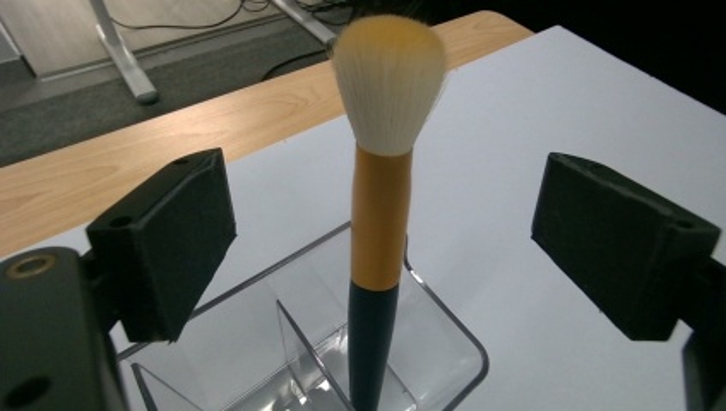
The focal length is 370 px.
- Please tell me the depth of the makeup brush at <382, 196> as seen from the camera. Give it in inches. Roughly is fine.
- 4 inches
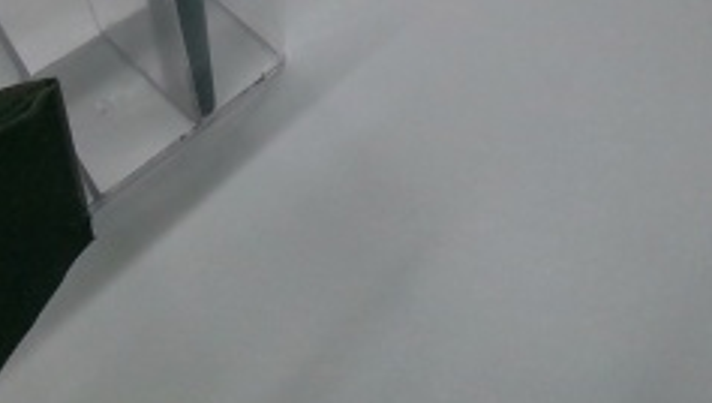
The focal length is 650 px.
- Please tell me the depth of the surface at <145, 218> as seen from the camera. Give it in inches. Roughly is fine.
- 8 inches
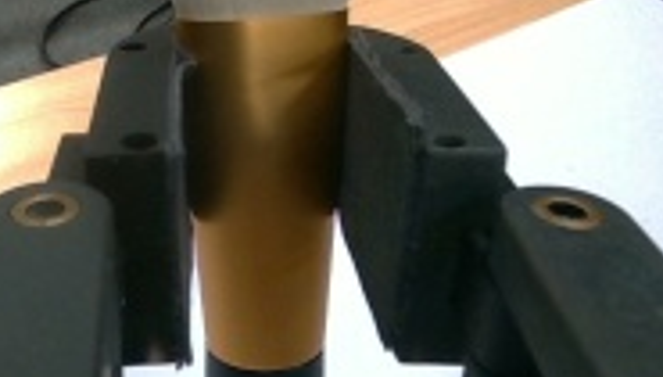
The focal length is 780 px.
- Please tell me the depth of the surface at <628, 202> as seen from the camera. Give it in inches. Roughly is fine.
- 15 inches
